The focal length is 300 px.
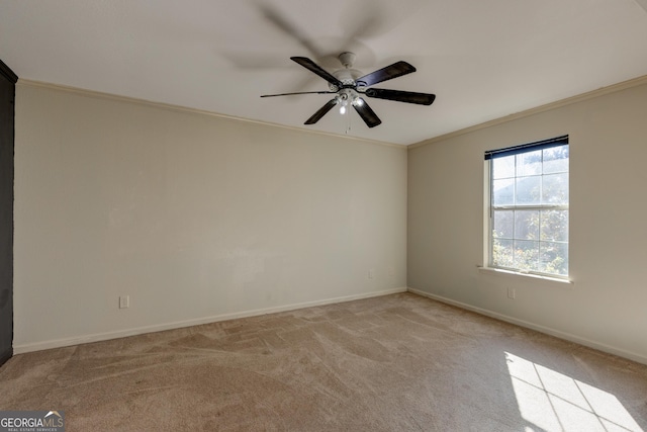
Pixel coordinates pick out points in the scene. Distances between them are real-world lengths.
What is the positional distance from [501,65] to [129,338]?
13.7 feet

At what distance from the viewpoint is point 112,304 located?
2977 mm

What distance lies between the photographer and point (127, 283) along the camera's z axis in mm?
3043

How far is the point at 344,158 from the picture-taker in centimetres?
437

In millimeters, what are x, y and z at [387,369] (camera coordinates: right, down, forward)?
(522, 1250, 2412)

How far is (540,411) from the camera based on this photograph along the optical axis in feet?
6.30

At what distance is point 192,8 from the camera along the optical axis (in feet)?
5.76

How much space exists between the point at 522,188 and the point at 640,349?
179cm

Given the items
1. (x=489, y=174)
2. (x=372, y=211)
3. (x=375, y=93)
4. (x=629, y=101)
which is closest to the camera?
(x=375, y=93)

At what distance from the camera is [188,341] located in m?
2.91

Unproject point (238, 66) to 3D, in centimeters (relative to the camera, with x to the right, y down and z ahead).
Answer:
(-69, -121, 240)

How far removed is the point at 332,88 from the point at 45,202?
9.19 ft

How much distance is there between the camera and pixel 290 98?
119 inches

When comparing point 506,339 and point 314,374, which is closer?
point 314,374

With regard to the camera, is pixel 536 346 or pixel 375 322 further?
pixel 375 322

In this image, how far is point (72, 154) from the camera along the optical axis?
2824 mm

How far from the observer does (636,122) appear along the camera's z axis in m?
2.59

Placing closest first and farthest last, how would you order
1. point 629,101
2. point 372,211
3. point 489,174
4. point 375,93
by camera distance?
point 375,93
point 629,101
point 489,174
point 372,211

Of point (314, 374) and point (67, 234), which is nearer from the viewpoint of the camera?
point (314, 374)

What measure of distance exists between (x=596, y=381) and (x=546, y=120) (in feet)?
8.16

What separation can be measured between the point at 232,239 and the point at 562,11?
3438 mm

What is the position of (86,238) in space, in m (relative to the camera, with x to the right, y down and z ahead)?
(-2.31, 0.22, 2.88)

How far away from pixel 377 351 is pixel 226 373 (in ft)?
4.34
